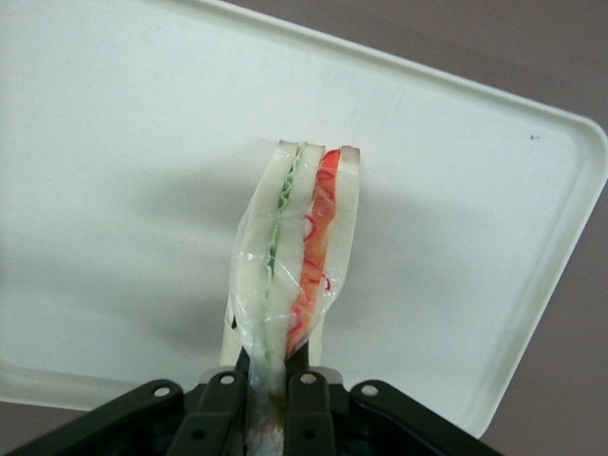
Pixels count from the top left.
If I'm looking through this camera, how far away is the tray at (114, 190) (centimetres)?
About 21.7 centimetres.
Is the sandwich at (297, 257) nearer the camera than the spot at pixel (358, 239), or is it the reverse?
The sandwich at (297, 257).
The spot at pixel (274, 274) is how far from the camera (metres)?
About 0.148 metres.
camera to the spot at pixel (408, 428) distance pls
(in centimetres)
About 9.3 centimetres.
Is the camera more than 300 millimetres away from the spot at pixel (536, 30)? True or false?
False.
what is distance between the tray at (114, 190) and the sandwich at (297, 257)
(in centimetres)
About 13.2 centimetres.
